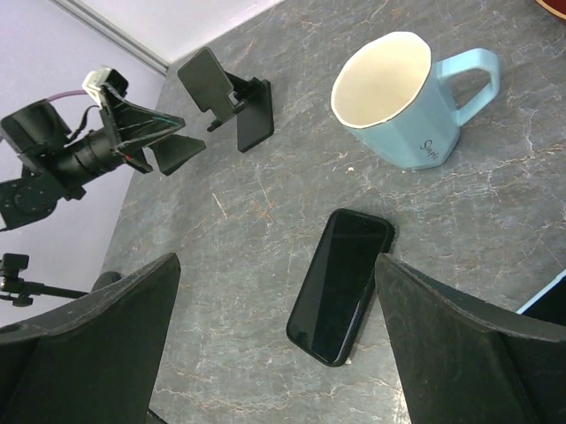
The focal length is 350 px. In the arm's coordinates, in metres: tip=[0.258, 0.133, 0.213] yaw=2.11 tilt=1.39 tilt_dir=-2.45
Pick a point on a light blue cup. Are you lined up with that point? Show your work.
Light blue cup: at (392, 99)
Where the gripper would land, going straight down: (435, 319)
Gap right in the image ≈ 0.027 m, ignoring height (the point only appears left of the landing spot because of the viewpoint)
Gap up in the image ≈ 0.162 m
Image right, in the arm's axes = (cos(yaw), sin(yaw)) = (cos(2.11), sin(2.11)) = (-0.513, 0.858)
Image up, in the arm's axes = (-sin(yaw), cos(yaw)) = (-0.858, -0.513)
Move = gap right * image right + gap up * image up = 0.027 * (-0.513, 0.858) + 0.162 * (-0.858, -0.513) = (-0.153, -0.060) m
New position = tip + move = (0.258, 0.133) + (-0.153, -0.060) = (0.105, 0.073) m
Length of the move = sqrt((-0.153)^2 + (-0.060)^2) = 0.164 m
Lined up (within 0.02 m)? 0.164 >= 0.02, so no
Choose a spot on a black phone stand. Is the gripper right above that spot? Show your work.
Black phone stand: at (217, 90)
Where the gripper would land, going straight down: (435, 319)
Gap right in the image ≈ -0.200 m
Gap up in the image ≈ 0.320 m
Image right, in the arm's axes = (cos(yaw), sin(yaw)) = (cos(2.11), sin(2.11)) = (-0.513, 0.858)
Image up, in the arm's axes = (-sin(yaw), cos(yaw)) = (-0.858, -0.513)
Move = gap right * image right + gap up * image up = -0.200 * (-0.513, 0.858) + 0.320 * (-0.858, -0.513) = (-0.172, -0.336) m
New position = tip + move = (0.258, 0.133) + (-0.172, -0.336) = (0.086, -0.203) m
Length of the move = sqrt((-0.172)^2 + (-0.336)^2) = 0.377 m
Lined up (within 0.02 m)? 0.377 >= 0.02, so no
